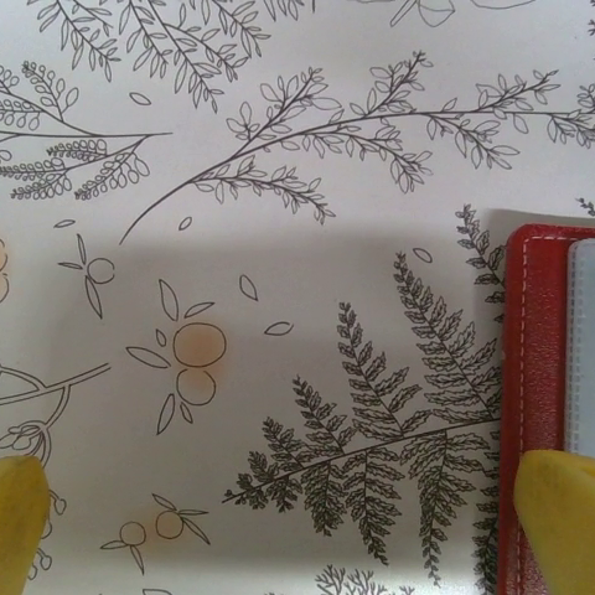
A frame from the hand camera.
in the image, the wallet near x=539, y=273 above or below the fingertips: Above.
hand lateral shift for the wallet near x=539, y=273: 57 mm right.
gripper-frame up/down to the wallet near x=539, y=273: 30 mm up.
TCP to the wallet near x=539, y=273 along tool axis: 30 mm.
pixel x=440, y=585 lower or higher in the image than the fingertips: Lower.
